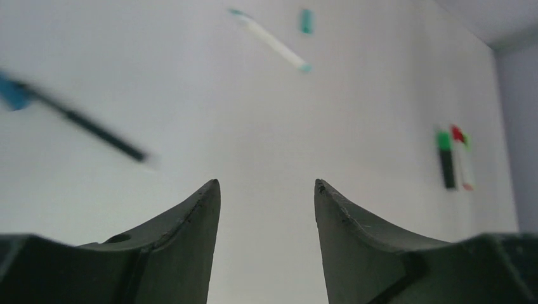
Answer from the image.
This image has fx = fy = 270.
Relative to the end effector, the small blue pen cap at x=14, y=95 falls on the left.
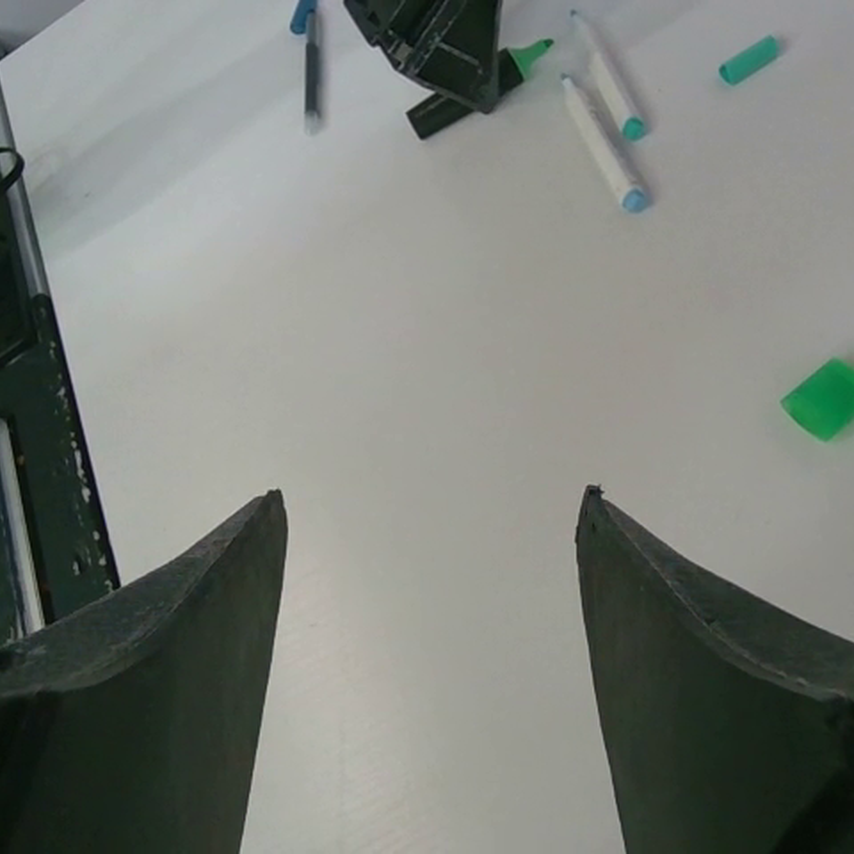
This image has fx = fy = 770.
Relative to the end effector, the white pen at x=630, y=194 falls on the right.
